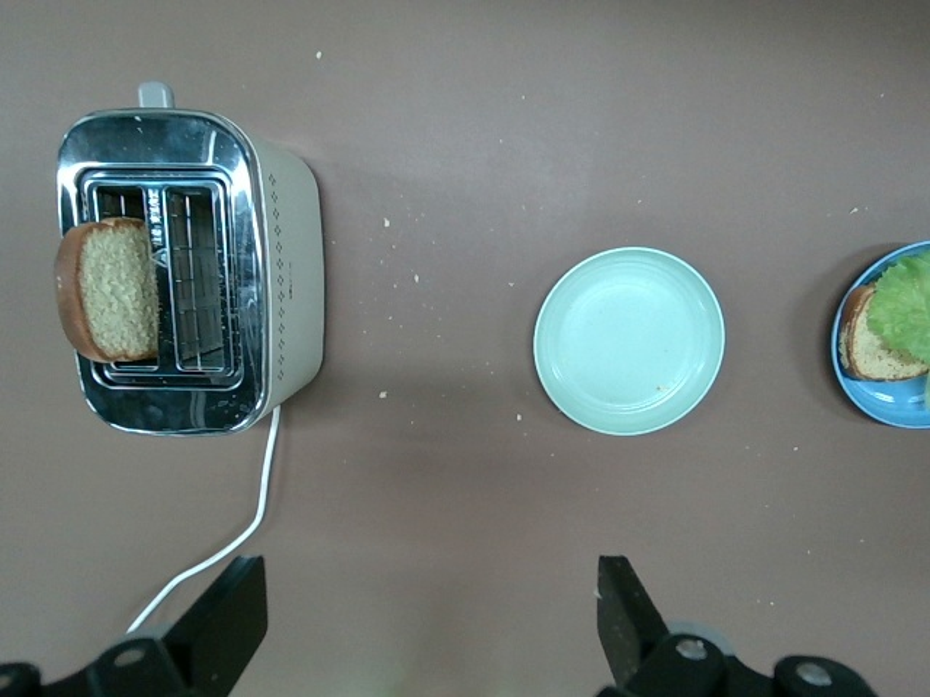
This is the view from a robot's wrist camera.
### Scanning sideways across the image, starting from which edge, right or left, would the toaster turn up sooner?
Left

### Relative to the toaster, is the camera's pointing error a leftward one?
No

